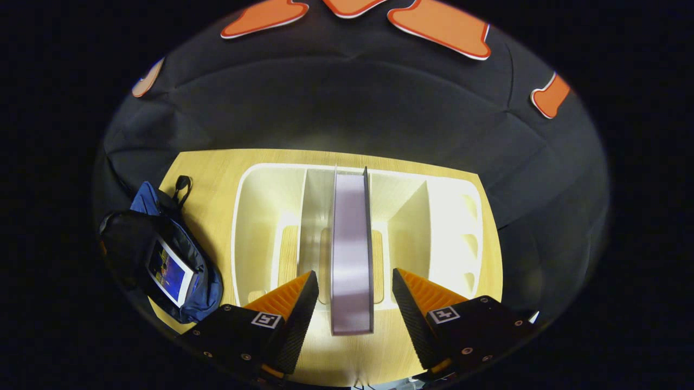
**Question:** How far does the camera sit from the table seen at 217,162?
**Answer:** 39.4 cm

**Question:** Does the pale bookshelf seen at 255,184 sit beyond the 30 cm mark from the camera? (Y/N)
**Answer:** N

**Question:** Work out how much farther the point at 281,130 lies from the camera than the point at 387,196 does.
**Answer:** 7.3 cm

**Question:** Say the depth of the point at 429,290.
**Answer:** 9.3 cm

**Question:** Tell which is farther away: the point at 386,187 or the point at 335,157.
**Answer:** The point at 335,157

**Question:** Which of the point at 266,126 and the point at 494,170 is at the greater distance from the camera?
**Answer:** The point at 494,170

**Question:** Distance between the pale bookshelf seen at 255,184 and the point at 281,130 please
**Answer:** 19.5 cm

